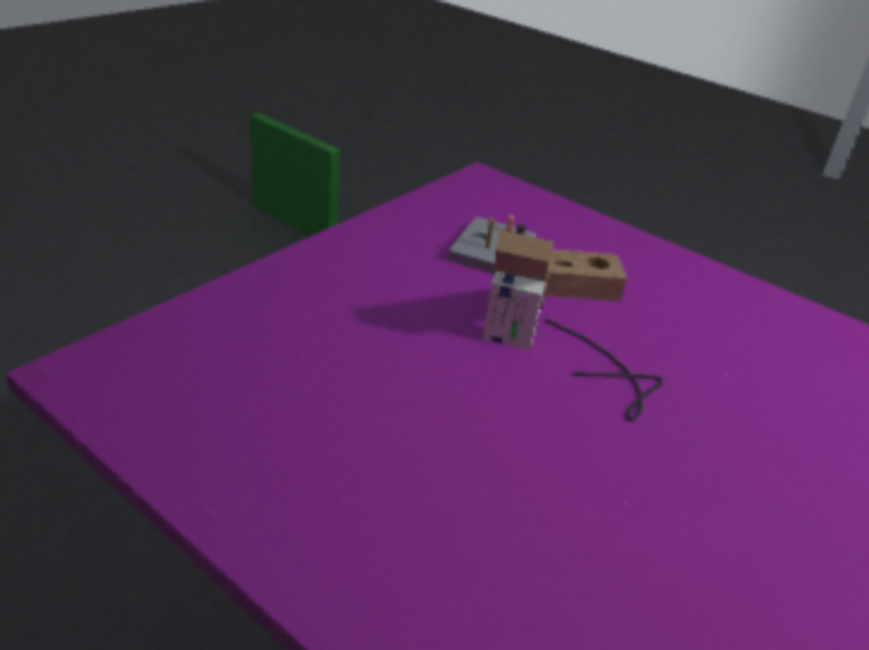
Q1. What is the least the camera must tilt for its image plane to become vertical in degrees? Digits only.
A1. 36

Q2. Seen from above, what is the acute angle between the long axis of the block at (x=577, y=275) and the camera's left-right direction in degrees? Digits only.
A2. 0

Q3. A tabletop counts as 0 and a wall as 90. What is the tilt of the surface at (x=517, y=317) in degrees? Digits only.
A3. 90

